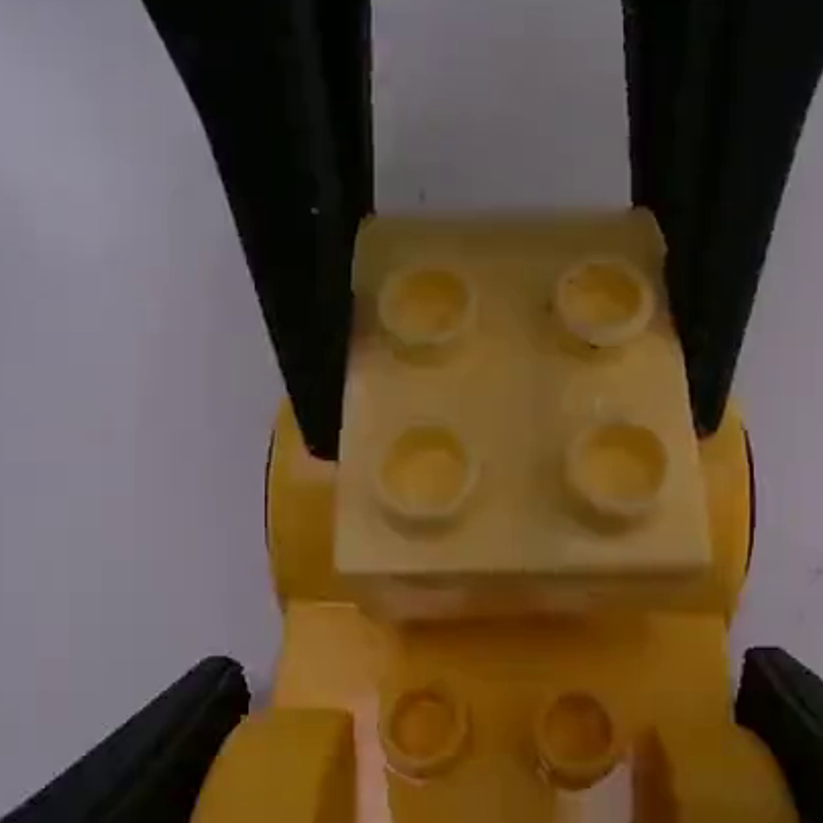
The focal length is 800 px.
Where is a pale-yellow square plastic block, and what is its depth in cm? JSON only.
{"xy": [522, 469], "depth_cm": 7.3}
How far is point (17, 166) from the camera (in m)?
0.171
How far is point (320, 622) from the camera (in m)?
0.090
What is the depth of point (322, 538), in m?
0.090
